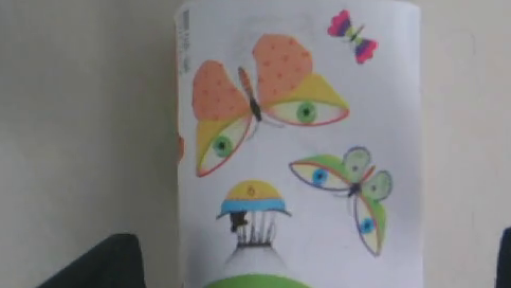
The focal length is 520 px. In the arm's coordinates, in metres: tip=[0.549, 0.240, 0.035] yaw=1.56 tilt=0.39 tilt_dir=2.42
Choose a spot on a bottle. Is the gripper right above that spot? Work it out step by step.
Bottle: pixel (295, 133)
Where the gripper would land: (321, 270)
Error right in the image ≈ -0.008 m
Error up in the image ≈ 0.032 m
Image right, in the arm's axes = (cos(yaw), sin(yaw)) = (cos(1.56), sin(1.56)) = (0.011, 1.000)
Image up, in the arm's axes = (-sin(yaw), cos(yaw)) = (-1.000, 0.011)
Move = error right × image right + error up × image up = -0.008 × (0.011, 1.000) + 0.032 × (-1.000, 0.011) = (-0.032, -0.008) m
Goal = tip + move = (0.549, 0.240) + (-0.032, -0.008) = (0.517, 0.232) m
Distance to move = √((-0.032)² + (-0.008)²) = 0.033 m
Lined up (within 0.02 m)? 0.033 ≥ 0.02, so no
